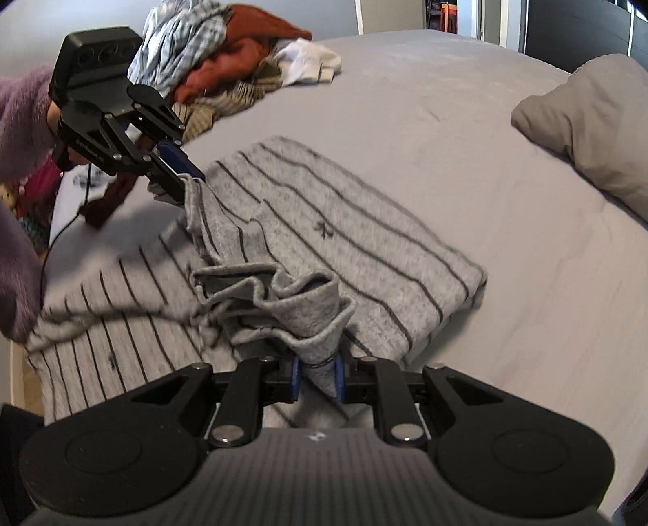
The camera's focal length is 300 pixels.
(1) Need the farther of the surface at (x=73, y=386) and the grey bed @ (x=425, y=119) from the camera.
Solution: the grey bed @ (x=425, y=119)
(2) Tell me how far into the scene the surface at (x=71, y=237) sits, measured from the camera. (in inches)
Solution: About 14.7 in.
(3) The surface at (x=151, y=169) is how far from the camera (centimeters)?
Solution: The camera is 21.8 cm from the surface at (x=151, y=169).
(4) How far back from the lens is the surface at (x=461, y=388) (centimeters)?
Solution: Looks like 7.4 cm.
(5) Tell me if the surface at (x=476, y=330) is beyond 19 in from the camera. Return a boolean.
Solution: False
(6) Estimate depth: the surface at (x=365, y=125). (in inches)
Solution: That's 17.2 in.
